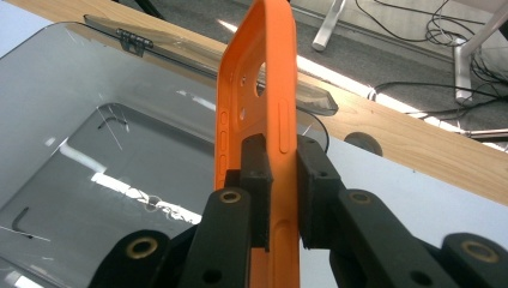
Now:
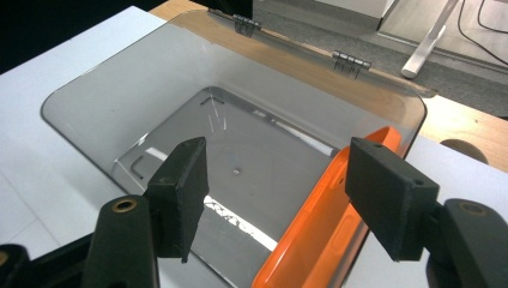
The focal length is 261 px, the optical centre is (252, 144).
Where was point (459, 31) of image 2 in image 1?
[356, 4]
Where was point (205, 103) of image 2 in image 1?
[104, 127]
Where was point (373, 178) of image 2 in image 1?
on the gripper
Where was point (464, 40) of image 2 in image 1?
[360, 12]
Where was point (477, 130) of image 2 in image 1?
[373, 120]
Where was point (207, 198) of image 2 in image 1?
hidden
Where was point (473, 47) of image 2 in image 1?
[368, 19]
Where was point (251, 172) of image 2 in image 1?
[167, 203]
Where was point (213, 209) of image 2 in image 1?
hidden
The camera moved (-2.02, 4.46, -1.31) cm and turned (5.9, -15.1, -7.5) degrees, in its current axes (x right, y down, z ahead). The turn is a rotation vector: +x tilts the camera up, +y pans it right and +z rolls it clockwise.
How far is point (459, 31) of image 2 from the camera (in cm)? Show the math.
Same point in image 1: (356, 4)
Lens distortion: small
With the camera's turn undone = (356, 4) rotated by (-5.9, 15.1, 7.5) degrees = (458, 38)
Shift in y = 38 - 31 = 7 px, too small to triangulate
Depth by eye: about 146.2 cm
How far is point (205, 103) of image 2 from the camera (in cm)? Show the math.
Same point in image 1: (104, 127)
Lens distortion: small
With the camera's turn undone = (104, 127) rotated by (-5.9, 15.1, 7.5) degrees = (186, 141)
Shift in y = 141 - 103 = 38 px
Pixels from centre = 141 - 144 = -3 px
Depth = (focal length * move down - pixels from centre * move ahead) / shift = (261 * 4.46 - (-3) * (-1.31)) / 38 = (1164.06 - 3.93) / 38 = 1160.13 / 38 = 30.5 cm
